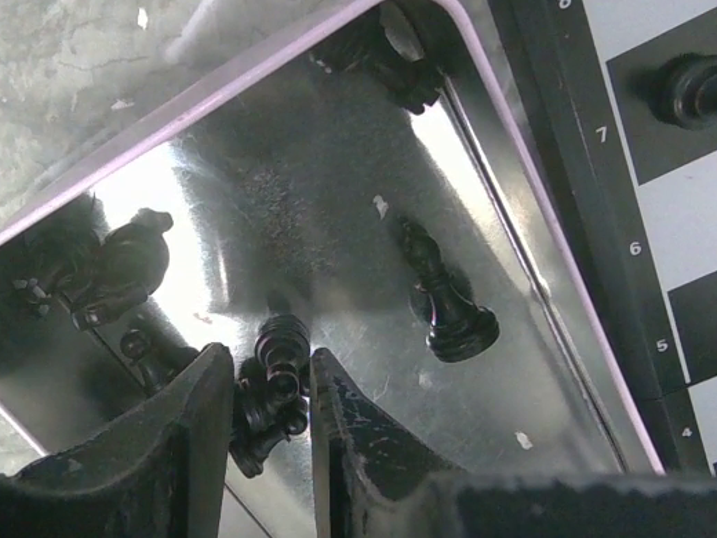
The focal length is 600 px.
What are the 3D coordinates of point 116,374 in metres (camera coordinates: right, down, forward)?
(-0.068, 0.029, 0.160)

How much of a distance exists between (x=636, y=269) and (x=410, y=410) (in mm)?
75

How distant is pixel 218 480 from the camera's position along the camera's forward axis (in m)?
0.117

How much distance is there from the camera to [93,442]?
8.2cm

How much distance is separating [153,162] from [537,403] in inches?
5.27

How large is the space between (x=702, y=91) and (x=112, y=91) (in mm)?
133

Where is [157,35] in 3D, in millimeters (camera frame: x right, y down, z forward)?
(-48, -55, 137)

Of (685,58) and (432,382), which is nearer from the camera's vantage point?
(685,58)

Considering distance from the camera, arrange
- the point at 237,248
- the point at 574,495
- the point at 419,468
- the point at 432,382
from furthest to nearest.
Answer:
the point at 432,382, the point at 237,248, the point at 419,468, the point at 574,495

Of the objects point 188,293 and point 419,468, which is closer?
point 419,468

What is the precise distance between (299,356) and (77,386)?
0.059m

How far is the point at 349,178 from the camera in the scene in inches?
6.08

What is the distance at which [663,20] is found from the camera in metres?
0.136

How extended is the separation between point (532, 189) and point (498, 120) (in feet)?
0.046

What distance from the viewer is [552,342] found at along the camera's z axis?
0.182 metres

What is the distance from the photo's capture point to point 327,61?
5.31 inches

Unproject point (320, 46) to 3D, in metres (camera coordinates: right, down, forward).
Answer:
(-0.009, -0.050, 0.133)

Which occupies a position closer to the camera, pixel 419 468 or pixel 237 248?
pixel 419 468

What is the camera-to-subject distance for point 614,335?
17.0 cm

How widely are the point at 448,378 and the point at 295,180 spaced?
0.077m

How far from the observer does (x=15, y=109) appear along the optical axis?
5.48 inches

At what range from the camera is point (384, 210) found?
0.159 m

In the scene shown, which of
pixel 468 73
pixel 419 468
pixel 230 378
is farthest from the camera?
pixel 230 378
